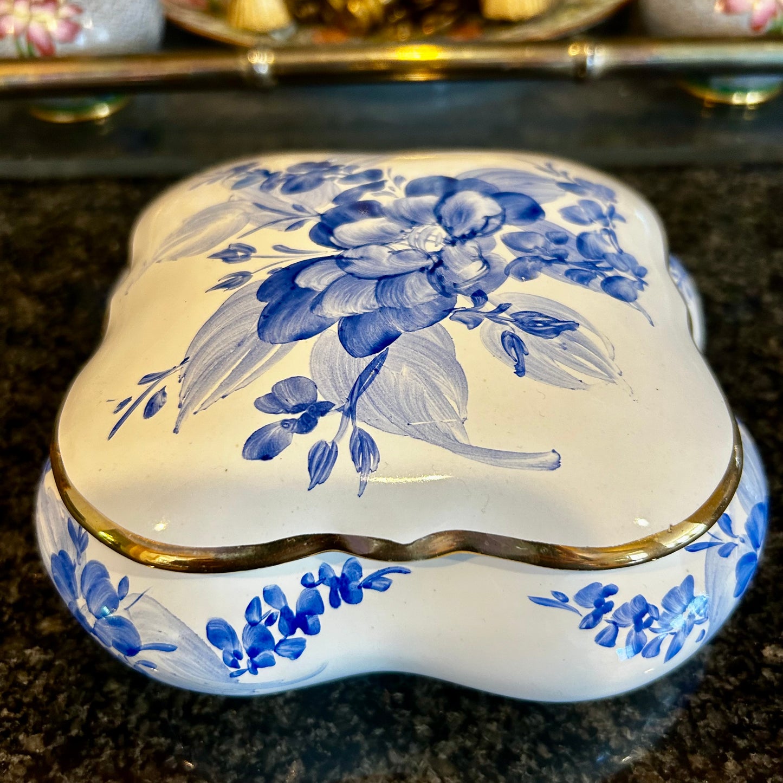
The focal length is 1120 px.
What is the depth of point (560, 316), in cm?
25.7
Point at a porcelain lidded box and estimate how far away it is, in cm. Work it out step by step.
Position in the image: (404, 437)
Opposite edges: (59, 431), (755, 448)
Span in pixels = sqrt((755 - 59)^2 + (448 - 431)^2) = 696 px
Real span ≈ 15.3 cm
Depth = focal length * real span / span in pixels = 1120 * 15.3 / 696 = 24.6 cm
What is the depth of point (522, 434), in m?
0.237
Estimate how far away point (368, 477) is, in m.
0.234
